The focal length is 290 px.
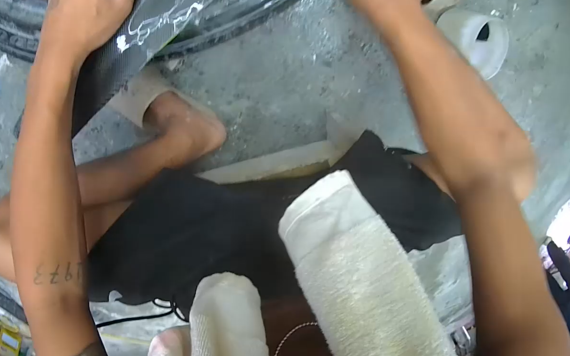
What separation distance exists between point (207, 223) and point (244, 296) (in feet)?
0.526

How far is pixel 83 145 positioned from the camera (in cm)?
55.2

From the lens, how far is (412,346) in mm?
158

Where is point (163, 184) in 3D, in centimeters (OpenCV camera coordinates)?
(-17.7, 1.1, 40.6)

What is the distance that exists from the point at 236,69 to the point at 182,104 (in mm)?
139

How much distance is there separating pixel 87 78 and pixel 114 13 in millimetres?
77

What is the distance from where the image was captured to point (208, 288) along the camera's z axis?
0.237 m

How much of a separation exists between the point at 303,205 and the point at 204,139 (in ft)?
1.021

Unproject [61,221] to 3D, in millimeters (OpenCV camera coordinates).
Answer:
(-189, 40, 195)

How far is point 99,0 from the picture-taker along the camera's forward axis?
0.182 metres

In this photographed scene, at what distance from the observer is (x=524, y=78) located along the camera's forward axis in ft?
2.499

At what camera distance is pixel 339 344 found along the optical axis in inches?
6.48

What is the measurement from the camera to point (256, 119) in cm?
63.9

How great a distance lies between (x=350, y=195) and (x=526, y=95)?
107.0 cm

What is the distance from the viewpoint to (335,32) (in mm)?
566

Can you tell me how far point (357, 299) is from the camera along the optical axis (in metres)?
0.188

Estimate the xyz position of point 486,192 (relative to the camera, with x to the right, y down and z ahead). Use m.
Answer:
(0.194, 0.016, 0.234)
